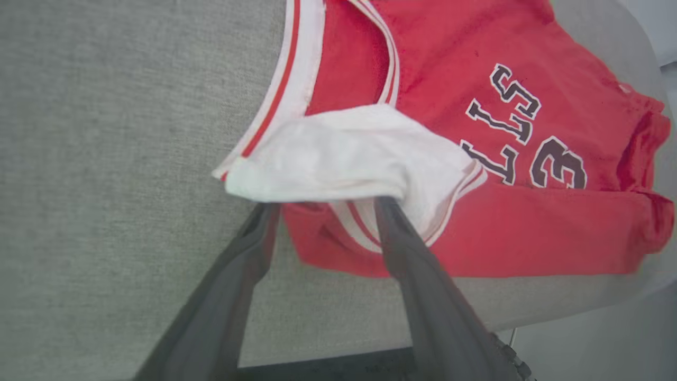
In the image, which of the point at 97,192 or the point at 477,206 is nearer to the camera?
the point at 97,192

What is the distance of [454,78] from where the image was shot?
18.8 cm

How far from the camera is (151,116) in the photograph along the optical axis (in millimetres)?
120

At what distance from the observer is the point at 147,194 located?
0.119 m

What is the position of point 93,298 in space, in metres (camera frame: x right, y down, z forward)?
(-0.109, 0.053, 0.111)

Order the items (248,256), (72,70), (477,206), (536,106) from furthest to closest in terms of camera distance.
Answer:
(536,106) → (477,206) → (72,70) → (248,256)

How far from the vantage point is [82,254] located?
109mm

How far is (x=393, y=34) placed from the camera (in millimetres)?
170

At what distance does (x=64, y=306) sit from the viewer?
0.350 feet

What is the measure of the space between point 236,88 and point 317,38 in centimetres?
5.7

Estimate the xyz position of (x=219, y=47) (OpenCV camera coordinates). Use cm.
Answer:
(-6.1, -6.9, 13.3)

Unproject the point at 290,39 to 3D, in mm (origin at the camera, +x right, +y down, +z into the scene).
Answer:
(-27, -80, 147)

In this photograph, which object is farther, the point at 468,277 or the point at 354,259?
the point at 468,277

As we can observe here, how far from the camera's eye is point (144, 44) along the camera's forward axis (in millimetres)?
122

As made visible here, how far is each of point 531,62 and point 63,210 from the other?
1.108ft

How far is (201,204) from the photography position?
0.127m

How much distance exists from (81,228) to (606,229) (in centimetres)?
40.1

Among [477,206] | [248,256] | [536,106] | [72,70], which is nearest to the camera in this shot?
[248,256]

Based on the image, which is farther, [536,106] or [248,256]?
[536,106]

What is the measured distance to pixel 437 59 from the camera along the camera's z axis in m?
0.185

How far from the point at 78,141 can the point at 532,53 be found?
1.087ft

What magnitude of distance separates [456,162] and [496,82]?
99 millimetres

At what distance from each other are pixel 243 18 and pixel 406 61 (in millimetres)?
104
